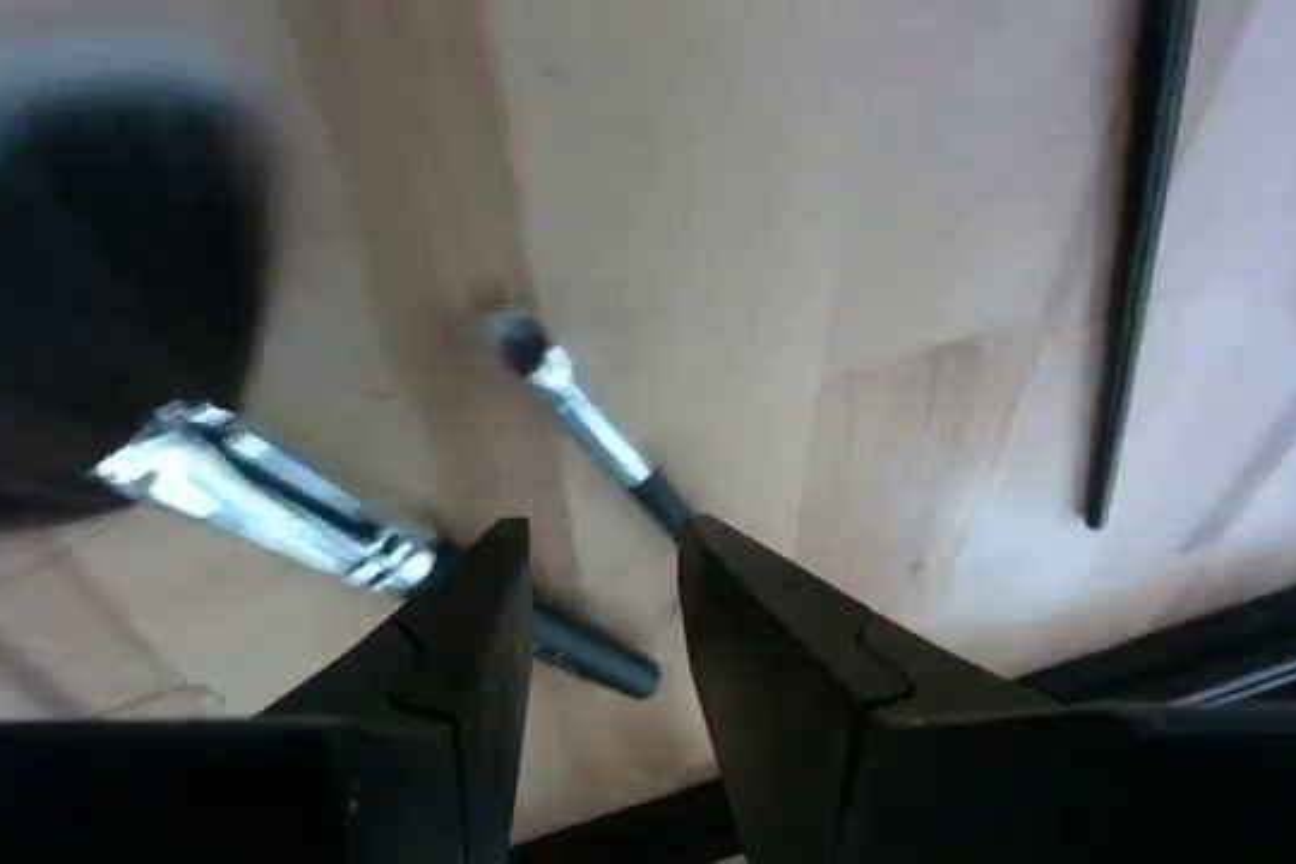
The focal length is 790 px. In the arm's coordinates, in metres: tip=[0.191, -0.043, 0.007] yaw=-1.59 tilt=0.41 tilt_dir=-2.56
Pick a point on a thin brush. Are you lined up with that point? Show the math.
Thin brush: at (584, 430)
Where the gripper would land: (578, 444)
Error right in the image: about 0.001 m
Error up in the image: about 0.002 m
Image right, in the arm's axes = (cos(yaw), sin(yaw)) = (cos(-1.59), sin(-1.59)) = (-0.019, -1.000)
Image up, in the arm's axes = (-sin(yaw), cos(yaw)) = (1.000, -0.019)
Move = error right * image right + error up * image up = 0.001 * (-0.019, -1.000) + 0.002 * (1.000, -0.019) = (0.002, -0.001) m
Goal = tip + move = (0.191, -0.043) + (0.002, -0.001) = (0.193, -0.044) m
Length of the move = sqrt(0.002^2 + (-0.001)^2) = 0.002 m
Lined up (within 0.02 m)? 0.002 < 0.02, so yes
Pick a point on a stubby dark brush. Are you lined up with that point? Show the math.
Stubby dark brush: at (49, 313)
Where the gripper would land: (578, 444)
Error right in the image: about -0.066 m
Error up in the image: about 0.037 m
Image right, in the arm's axes = (cos(yaw), sin(yaw)) = (cos(-1.59), sin(-1.59)) = (-0.019, -1.000)
Image up, in the arm's axes = (-sin(yaw), cos(yaw)) = (1.000, -0.019)
Move = error right * image right + error up * image up = -0.066 * (-0.019, -1.000) + 0.037 * (1.000, -0.019) = (0.038, 0.065) m
Goal = tip + move = (0.191, -0.043) + (0.038, 0.065) = (0.229, 0.022) m
Length of the move = sqrt(0.038^2 + 0.065^2) = 0.075 m
Lined up (within 0.02 m)? 0.075 >= 0.02, so no
